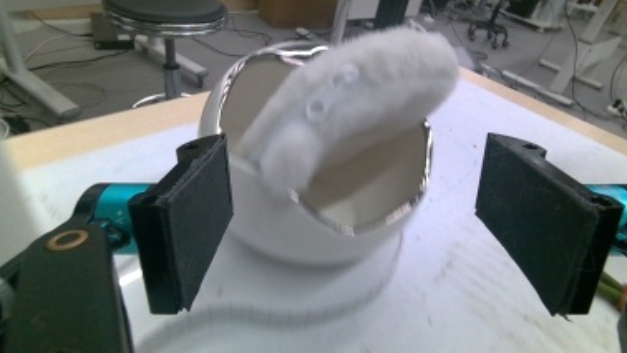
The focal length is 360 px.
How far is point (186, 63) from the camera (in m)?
1.711
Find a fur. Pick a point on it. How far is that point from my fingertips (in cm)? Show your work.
Where the fingertips would meet: pixel (354, 177), depth ≈ 11.4 cm
Fur: pixel (369, 90), depth ≈ 14.5 cm
Forward = object depth - fingertip depth = 14.5 - 11.4 = 3.1 cm
Right of the fingertips ≈ 0.9 cm
Down from the fingertips ≈ -3.3 cm
Distance = sqrt(forward^2 + right^2 + down^2) = sqrt(3.1^2 + 0.9^2 + (-3.3)^2) = 4.6 cm
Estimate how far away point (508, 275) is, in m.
0.255
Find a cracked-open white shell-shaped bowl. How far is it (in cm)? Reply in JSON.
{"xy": [322, 227], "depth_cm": 16.2}
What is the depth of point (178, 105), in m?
0.382
